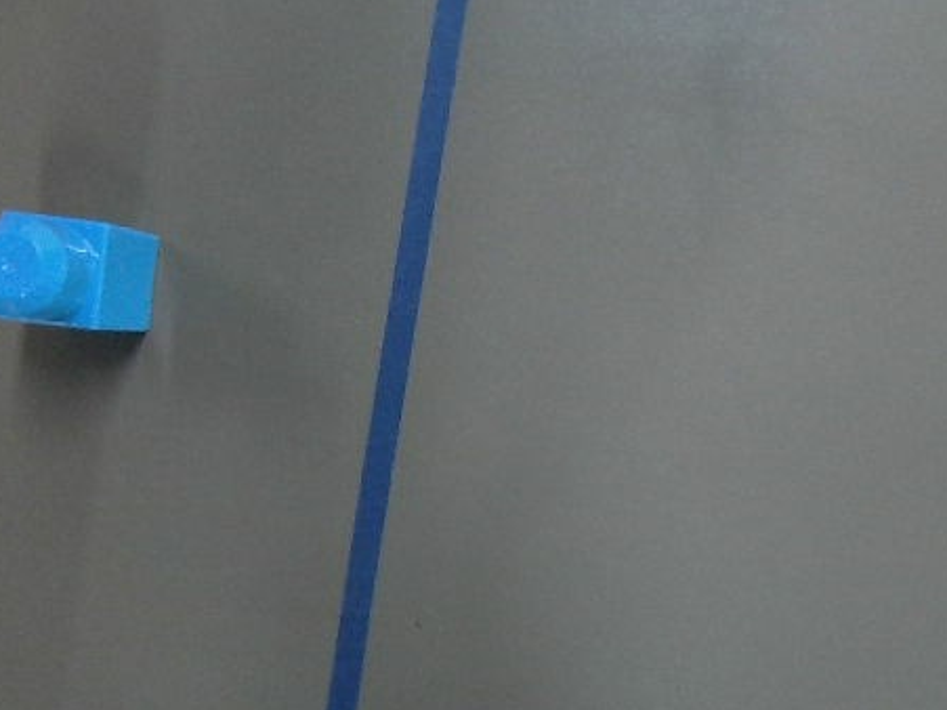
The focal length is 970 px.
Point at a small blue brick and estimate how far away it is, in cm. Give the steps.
Location: (40, 269)
Edges: (56, 323), (68, 219)
Span in pixels = √((68 - 56)² + (323 - 219)²) = 105 px
Real span ≈ 3.0 cm
Depth = focal length × real span / span in pixels = 970 × 3.0 / 105 = 27.7 cm
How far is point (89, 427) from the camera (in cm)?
31.7
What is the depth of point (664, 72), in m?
0.32
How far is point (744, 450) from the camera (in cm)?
32.5
